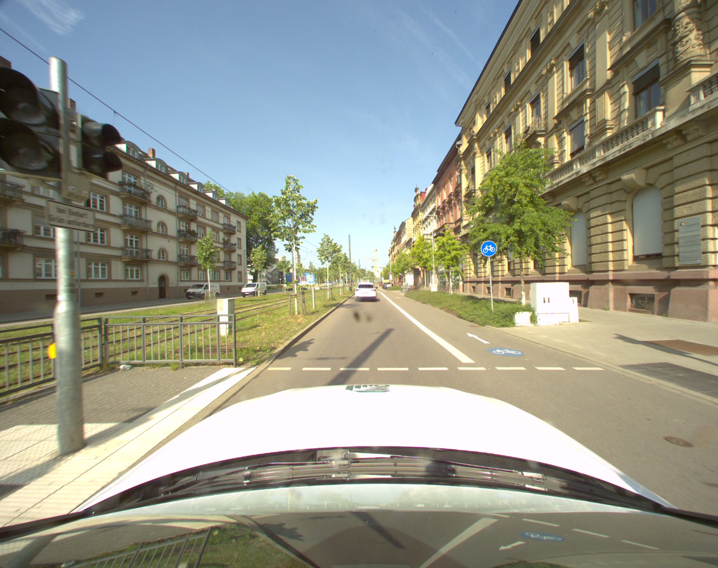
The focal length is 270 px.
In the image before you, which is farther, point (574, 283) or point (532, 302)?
point (574, 283)

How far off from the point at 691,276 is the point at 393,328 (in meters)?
9.73

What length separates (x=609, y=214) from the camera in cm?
1171

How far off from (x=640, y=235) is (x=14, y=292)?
120ft

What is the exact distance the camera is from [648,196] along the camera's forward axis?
10.5 meters

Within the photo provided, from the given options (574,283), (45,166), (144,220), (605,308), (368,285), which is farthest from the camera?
(144,220)

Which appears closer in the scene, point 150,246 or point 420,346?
point 420,346

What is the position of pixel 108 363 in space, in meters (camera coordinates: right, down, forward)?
(-4.68, 1.46, 4.92)

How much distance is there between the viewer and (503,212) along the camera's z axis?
1136 cm

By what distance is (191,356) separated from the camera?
5300 millimetres

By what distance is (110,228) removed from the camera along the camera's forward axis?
2598 centimetres

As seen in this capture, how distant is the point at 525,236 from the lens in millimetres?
10060

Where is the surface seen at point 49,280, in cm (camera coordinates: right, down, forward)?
(-2451, -14, 2097)

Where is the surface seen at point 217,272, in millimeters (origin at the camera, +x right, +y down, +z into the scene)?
(-24187, -1585, 44228)

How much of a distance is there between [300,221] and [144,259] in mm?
27632

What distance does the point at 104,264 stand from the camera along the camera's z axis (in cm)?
2569

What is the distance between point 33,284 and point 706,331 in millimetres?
35859

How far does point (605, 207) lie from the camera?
1184 cm

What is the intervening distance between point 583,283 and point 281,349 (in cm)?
1494

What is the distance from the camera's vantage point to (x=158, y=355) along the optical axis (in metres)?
5.30

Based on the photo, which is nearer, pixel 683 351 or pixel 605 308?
pixel 683 351

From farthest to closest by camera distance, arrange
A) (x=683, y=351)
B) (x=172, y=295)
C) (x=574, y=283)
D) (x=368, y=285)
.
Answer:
(x=172, y=295), (x=368, y=285), (x=574, y=283), (x=683, y=351)

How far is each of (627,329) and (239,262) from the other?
54213mm
